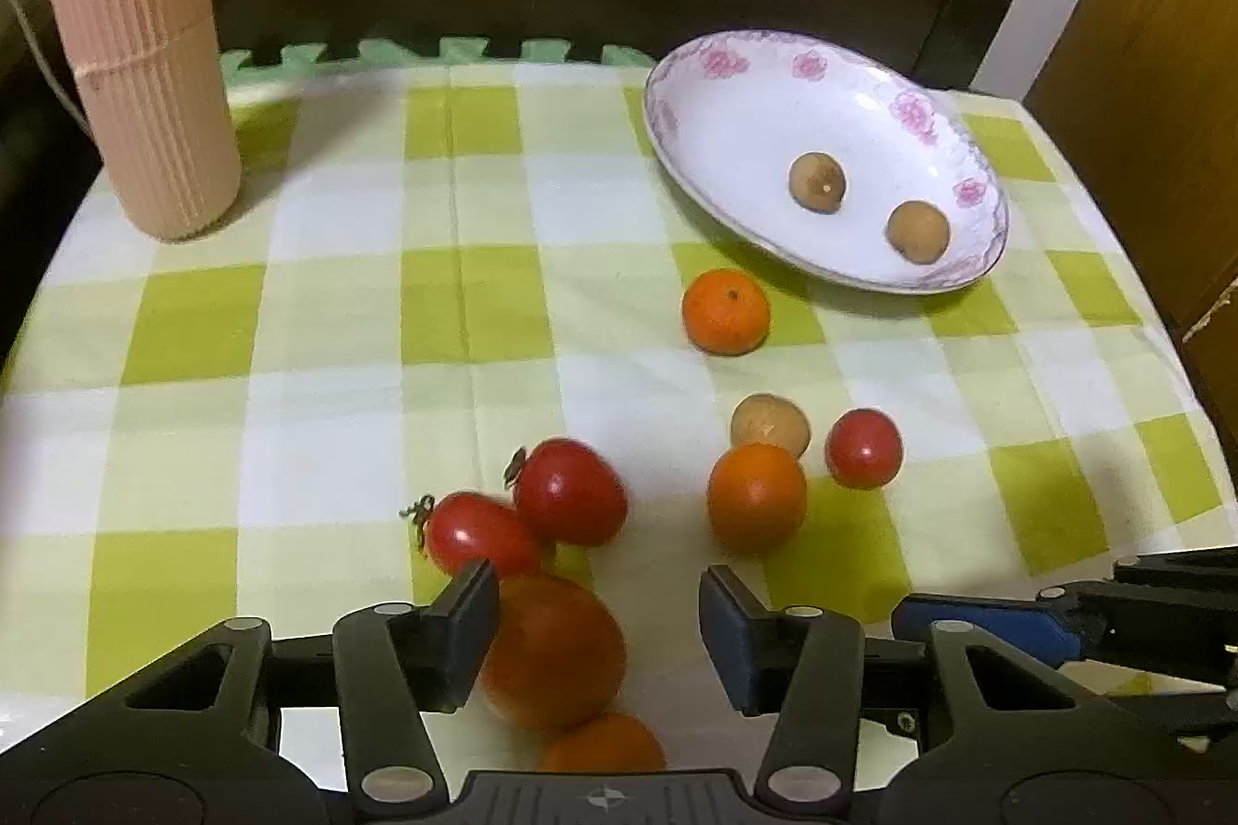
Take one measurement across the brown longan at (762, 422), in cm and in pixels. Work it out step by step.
Actual span: about 2.8 cm
Opposite edges: (732, 416), (811, 433)
Apparent span = sqrt((811 - 732)^2 + (433 - 416)^2) = 81 px
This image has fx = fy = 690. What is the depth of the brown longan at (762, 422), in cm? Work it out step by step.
Distance from the camera = focal length * actual span / apparent span = 690 * 2.8 / 81 = 23.9 cm
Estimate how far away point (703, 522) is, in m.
0.228
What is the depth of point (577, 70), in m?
0.343
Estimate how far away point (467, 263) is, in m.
0.267
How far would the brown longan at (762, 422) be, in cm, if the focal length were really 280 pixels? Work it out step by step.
Distance from the camera = focal length * actual span / apparent span = 280 * 2.8 / 81 = 9.7 cm
